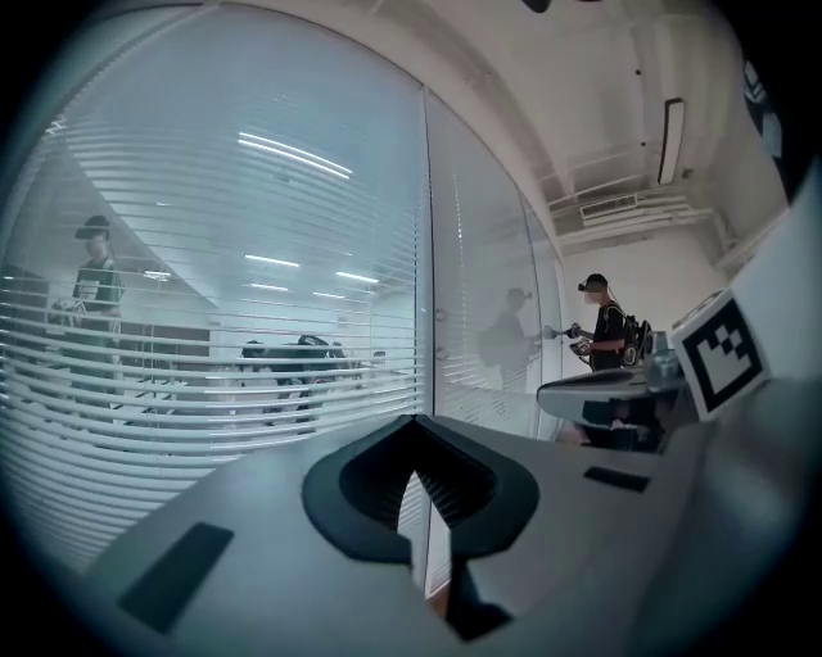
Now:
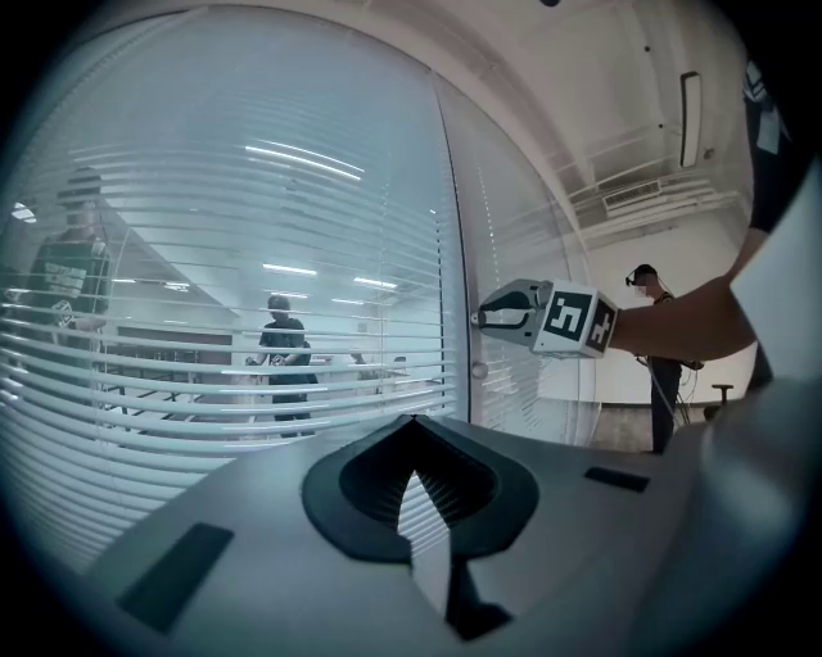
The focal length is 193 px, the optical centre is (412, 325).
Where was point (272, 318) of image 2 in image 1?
moved
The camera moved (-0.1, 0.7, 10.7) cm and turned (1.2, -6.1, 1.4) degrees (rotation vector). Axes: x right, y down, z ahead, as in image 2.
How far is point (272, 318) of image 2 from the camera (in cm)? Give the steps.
Same point in image 1: it moved, so can't triangulate
Depth by eye ≈ 17.6 cm
